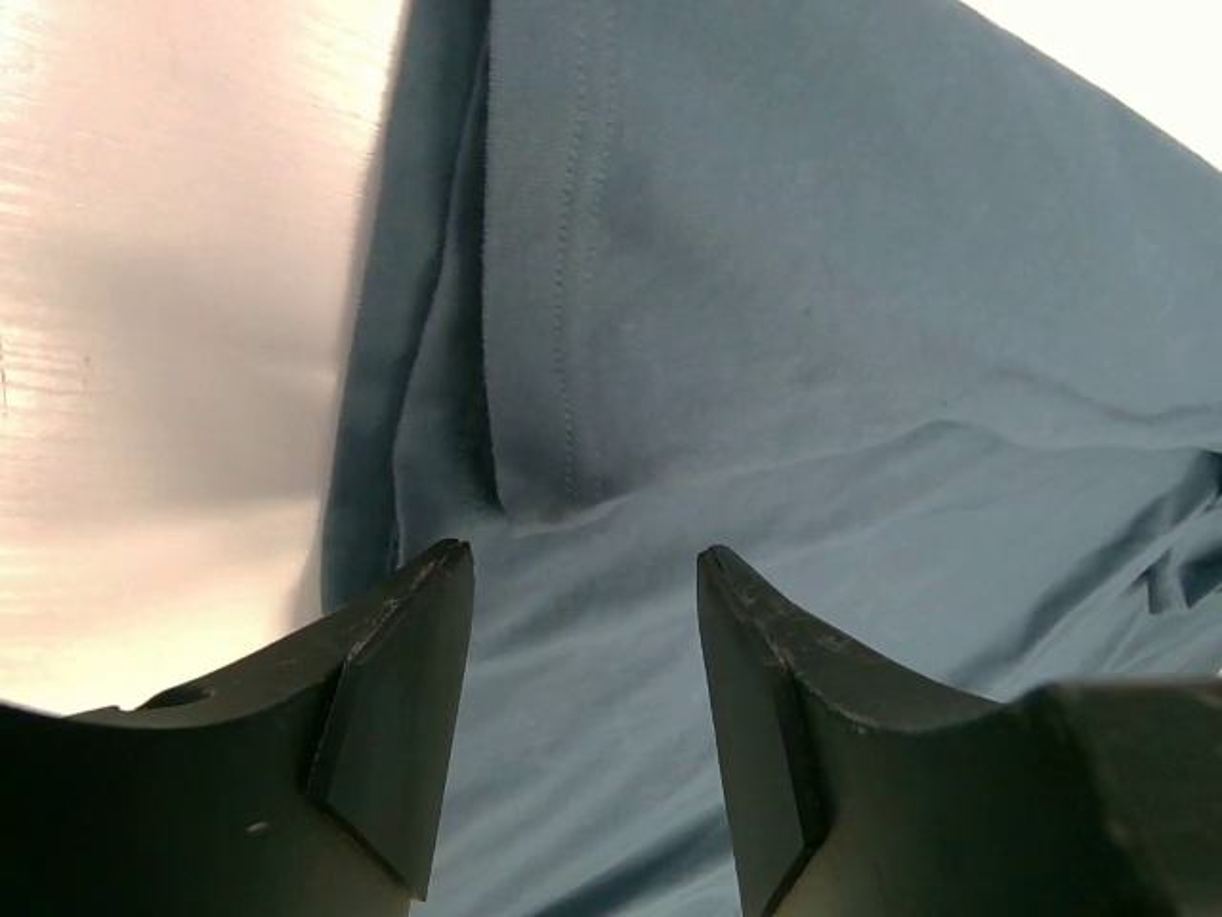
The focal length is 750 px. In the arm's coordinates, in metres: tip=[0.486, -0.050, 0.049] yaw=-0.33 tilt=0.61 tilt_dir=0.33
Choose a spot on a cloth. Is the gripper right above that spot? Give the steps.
Cloth: pixel (583, 564)
Spot straight below the gripper: (546, 503)
Offset right in the image ≈ 0.010 m
Offset up in the image ≈ -0.024 m
Image right, in the arm's axes = (cos(yaw), sin(yaw)) = (cos(-0.33), sin(-0.33)) = (0.946, -0.324)
Image up, in the arm's axes = (-sin(yaw), cos(yaw)) = (0.324, 0.946)
Move = offset right × image right + offset up × image up = 0.010 × (0.946, -0.324) + (-0.024) × (0.324, 0.946) = (0.002, -0.026) m
Goal = tip + move = (0.486, -0.050) + (0.002, -0.026) = (0.488, -0.076) m
Length of the move = √(0.002² + (-0.026)²) = 0.026 m
Lined up (within 0.02 m)? 0.026 ≥ 0.02, so no
